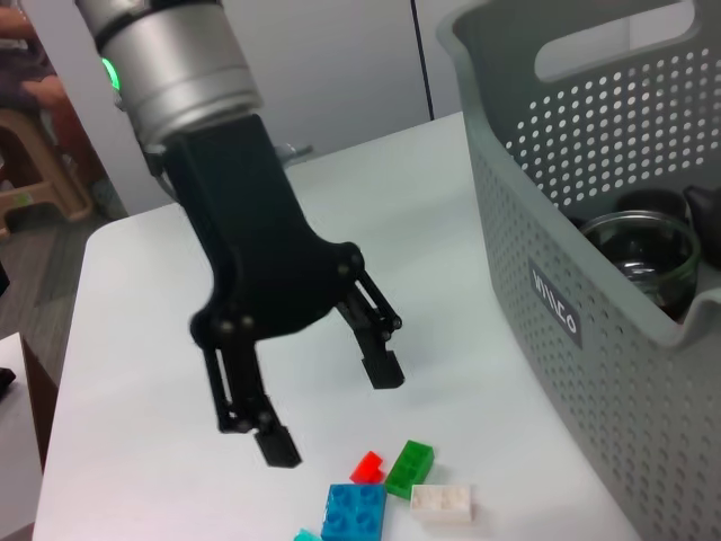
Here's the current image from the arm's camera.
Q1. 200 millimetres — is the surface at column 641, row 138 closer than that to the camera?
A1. No.

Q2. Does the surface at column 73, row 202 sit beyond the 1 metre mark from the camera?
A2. Yes.

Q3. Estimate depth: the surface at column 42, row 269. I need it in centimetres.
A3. 217.6 centimetres.

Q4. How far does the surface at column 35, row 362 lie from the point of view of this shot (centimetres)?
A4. 97.7 centimetres.

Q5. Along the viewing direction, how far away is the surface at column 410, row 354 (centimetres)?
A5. 46.4 centimetres.

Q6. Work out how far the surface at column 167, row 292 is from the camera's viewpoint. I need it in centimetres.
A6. 59.2 centimetres.

